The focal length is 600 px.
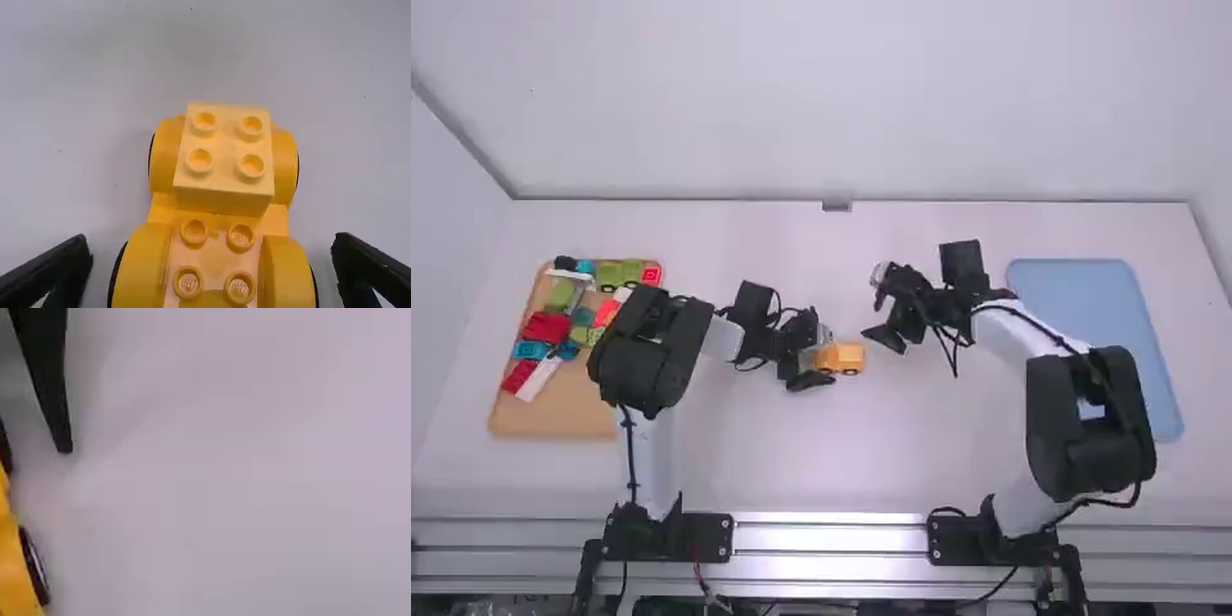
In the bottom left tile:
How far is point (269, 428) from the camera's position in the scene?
23.9cm

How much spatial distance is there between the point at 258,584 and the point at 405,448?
0.266ft

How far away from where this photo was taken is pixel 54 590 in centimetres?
20.9

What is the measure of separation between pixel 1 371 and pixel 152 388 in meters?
0.062

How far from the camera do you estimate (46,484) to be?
0.220 metres

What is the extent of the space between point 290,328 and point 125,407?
0.262 feet

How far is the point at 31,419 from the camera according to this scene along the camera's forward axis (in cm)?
22.8

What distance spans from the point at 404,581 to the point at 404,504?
0.029 metres

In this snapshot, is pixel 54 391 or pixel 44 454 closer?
pixel 54 391

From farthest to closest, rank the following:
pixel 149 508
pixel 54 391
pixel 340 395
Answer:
pixel 340 395 → pixel 149 508 → pixel 54 391

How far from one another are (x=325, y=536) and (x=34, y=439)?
115mm

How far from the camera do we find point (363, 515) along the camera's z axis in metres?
0.233

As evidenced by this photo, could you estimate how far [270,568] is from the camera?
0.221 m

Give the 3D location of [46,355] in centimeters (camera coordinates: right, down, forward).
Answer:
(-5.3, -3.5, 19.3)

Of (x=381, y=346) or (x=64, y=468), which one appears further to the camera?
(x=381, y=346)

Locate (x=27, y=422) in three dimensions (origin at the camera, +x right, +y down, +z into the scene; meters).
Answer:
(-0.070, -0.015, 0.227)

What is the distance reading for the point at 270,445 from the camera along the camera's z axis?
9.34 inches

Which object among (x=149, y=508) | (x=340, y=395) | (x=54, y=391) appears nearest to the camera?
(x=54, y=391)

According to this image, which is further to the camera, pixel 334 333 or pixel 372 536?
pixel 334 333

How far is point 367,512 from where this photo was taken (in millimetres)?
233

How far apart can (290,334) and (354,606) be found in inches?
4.35

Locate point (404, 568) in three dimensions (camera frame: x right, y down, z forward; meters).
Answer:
(0.070, 0.037, 0.228)

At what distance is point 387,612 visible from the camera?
222 millimetres
